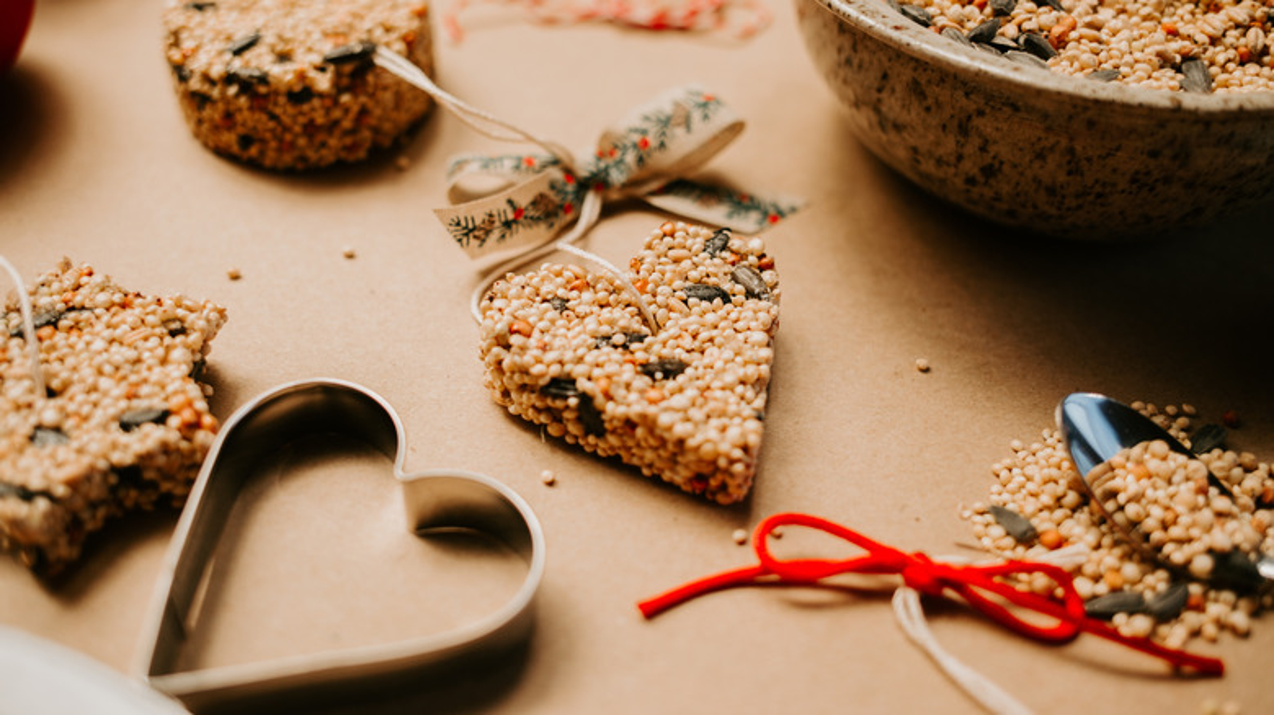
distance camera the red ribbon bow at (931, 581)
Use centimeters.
approx. 23 cm
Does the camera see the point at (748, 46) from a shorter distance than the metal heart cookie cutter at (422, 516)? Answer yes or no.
no
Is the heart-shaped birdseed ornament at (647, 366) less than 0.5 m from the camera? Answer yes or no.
yes
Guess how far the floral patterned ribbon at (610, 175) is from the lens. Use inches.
approx. 12 in
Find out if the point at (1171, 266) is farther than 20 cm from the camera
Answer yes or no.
yes
